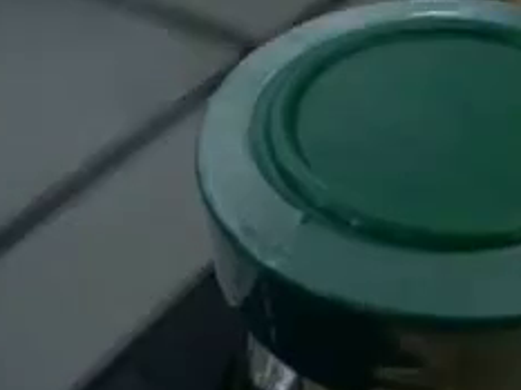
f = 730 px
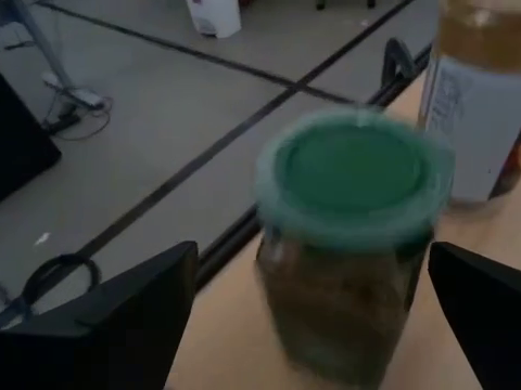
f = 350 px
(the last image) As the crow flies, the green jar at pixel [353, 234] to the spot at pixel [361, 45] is 2.50 metres.
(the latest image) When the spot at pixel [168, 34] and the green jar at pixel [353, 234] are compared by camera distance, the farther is the spot at pixel [168, 34].
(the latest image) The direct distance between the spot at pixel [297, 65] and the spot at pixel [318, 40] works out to 0.35 metres.
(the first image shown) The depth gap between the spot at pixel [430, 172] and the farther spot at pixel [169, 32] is 2.15 metres.
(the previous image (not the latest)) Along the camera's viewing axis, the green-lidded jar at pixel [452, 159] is 0.06 metres out.
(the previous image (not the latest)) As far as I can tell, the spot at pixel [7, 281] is 1.53 metres from the camera.
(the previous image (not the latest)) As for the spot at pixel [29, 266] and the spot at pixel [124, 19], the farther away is the spot at pixel [124, 19].
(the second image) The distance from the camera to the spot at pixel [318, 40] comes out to 2.40 metres.
